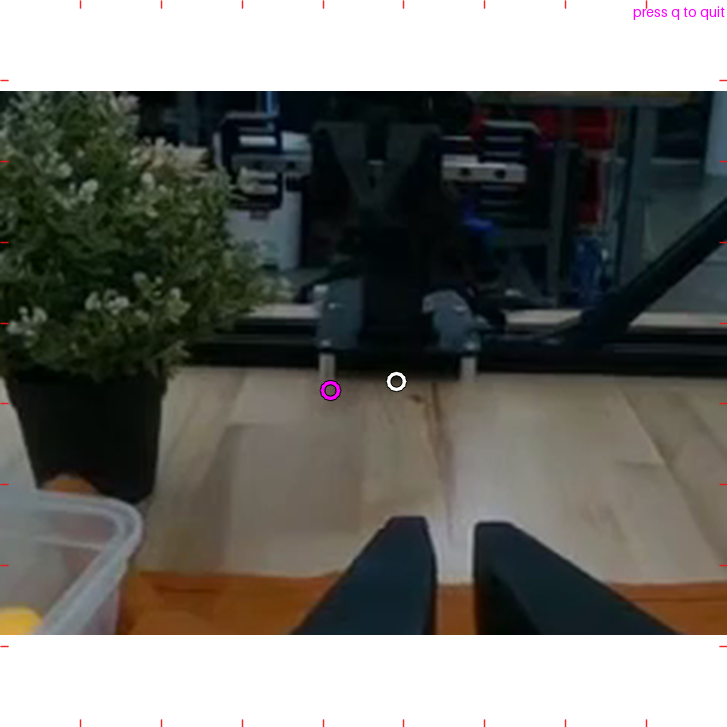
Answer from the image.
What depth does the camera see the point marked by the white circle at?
About 72.8 cm

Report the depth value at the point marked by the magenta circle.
About 70.4 cm

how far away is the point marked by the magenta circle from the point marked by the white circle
About 5.4 cm

